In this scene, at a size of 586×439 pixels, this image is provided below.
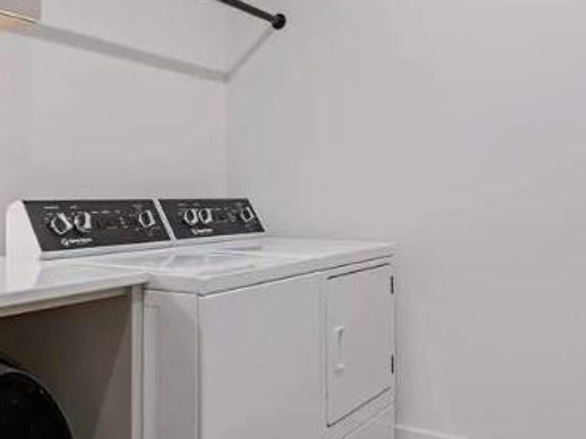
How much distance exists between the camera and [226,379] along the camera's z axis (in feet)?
5.65

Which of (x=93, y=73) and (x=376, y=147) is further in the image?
(x=376, y=147)

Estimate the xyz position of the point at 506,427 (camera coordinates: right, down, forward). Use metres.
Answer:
(0.73, 0.74, 2.78)

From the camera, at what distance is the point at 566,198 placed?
270cm

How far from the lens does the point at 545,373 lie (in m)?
2.73

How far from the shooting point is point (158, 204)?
2600mm

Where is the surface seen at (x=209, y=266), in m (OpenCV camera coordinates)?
(-0.22, 0.12, 1.89)

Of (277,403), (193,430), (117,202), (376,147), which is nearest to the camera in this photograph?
(193,430)

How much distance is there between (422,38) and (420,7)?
0.38 feet

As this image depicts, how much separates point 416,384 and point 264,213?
917 mm

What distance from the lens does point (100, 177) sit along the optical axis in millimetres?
2545

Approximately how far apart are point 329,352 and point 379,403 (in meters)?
0.53

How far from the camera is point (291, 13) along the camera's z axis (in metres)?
3.14

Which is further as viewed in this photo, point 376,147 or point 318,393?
point 376,147

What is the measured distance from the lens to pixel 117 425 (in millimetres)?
1685

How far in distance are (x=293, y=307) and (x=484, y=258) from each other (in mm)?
1040

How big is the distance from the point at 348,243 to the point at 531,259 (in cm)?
62

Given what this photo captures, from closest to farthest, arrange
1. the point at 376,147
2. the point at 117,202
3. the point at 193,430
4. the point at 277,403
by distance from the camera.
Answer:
the point at 193,430 → the point at 277,403 → the point at 117,202 → the point at 376,147

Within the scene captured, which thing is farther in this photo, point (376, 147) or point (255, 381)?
point (376, 147)

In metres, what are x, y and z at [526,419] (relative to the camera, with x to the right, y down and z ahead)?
(0.79, 0.70, 2.75)

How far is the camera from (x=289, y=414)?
79.1 inches

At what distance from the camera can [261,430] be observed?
6.13ft

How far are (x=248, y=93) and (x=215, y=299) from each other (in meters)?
1.71
